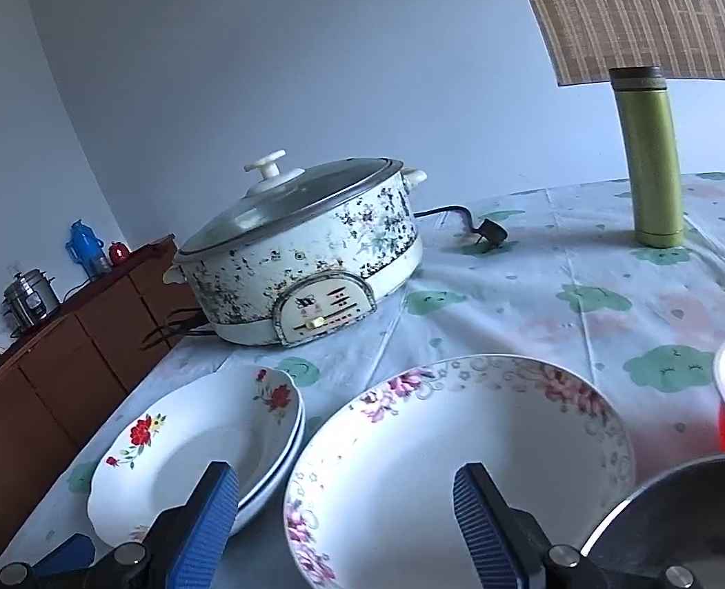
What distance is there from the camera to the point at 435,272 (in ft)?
1.53

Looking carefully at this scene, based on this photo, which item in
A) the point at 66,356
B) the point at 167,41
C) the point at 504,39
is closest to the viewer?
the point at 504,39

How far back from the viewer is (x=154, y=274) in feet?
7.13

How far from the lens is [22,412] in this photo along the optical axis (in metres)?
1.33

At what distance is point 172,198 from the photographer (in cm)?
221.6

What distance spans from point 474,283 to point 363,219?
12.5 centimetres

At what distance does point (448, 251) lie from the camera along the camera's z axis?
505 millimetres

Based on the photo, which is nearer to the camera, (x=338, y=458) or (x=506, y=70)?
(x=338, y=458)

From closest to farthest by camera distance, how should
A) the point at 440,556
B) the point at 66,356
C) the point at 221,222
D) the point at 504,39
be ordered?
the point at 440,556 → the point at 221,222 → the point at 504,39 → the point at 66,356

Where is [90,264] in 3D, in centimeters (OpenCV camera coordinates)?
(-158.0, -23.3, 212.5)

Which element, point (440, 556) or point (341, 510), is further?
point (341, 510)

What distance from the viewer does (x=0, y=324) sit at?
5.250 feet

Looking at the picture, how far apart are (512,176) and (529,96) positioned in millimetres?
355

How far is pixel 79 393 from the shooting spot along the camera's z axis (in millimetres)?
1620

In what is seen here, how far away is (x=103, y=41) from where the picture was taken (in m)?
1.81

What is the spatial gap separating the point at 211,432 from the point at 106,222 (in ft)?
8.63

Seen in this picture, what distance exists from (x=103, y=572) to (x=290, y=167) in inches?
79.13

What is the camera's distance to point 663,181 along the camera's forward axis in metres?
0.34

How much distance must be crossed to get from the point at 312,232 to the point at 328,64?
1.59 metres

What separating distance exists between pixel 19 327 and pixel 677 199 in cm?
241.4

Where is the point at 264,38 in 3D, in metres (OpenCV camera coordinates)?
(-0.420, -1.189, 1.647)

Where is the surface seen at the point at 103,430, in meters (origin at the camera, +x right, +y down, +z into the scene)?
(-0.291, 0.143, 0.394)

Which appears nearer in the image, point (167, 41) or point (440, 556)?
point (440, 556)
